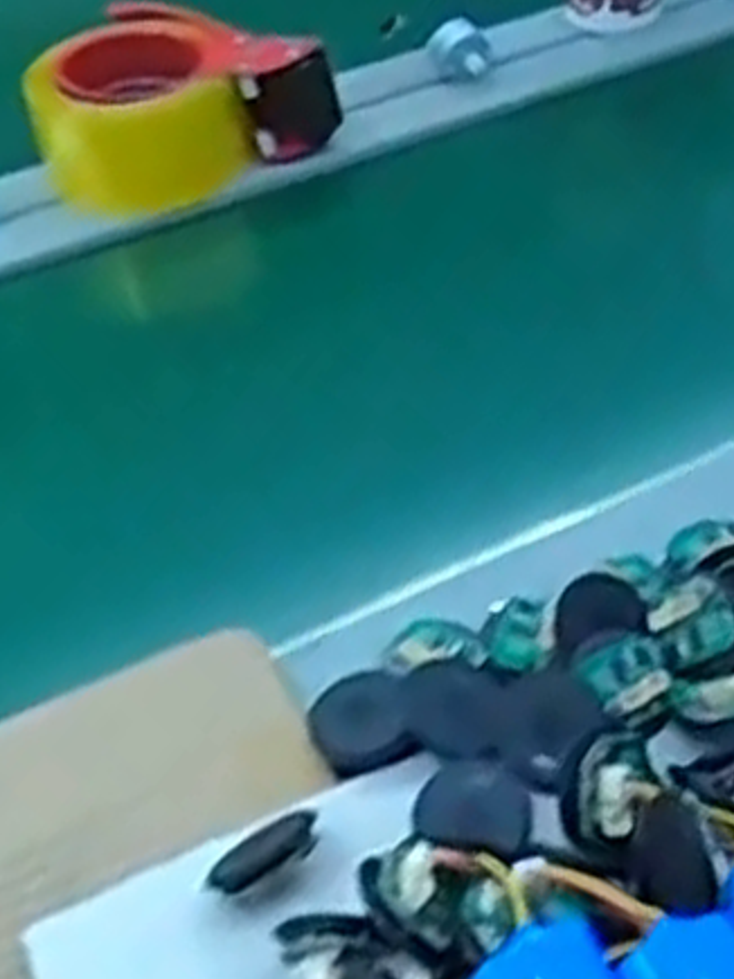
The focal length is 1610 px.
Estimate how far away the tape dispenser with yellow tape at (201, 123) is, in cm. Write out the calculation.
Edges: (27, 110), (342, 110)
Actual span ≈ 17.0 cm
Apparent span = 342 − 27 = 315 px
Distance = focal length × actual span / apparent span = 1610 × 17.0 / 315 = 86.9 cm
